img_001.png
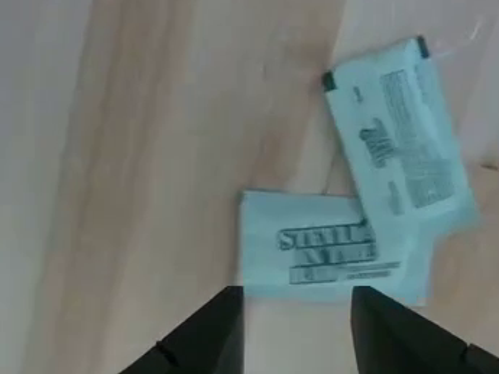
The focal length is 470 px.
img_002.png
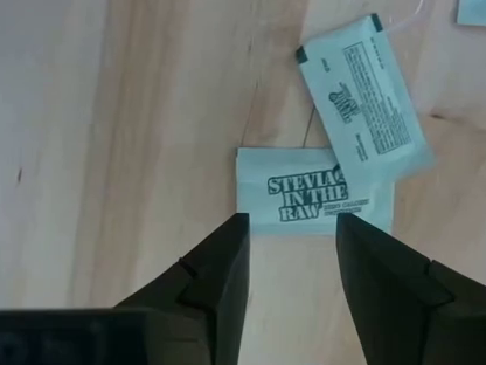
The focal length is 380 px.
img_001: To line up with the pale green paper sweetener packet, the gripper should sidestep right.
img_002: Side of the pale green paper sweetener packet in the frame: right.
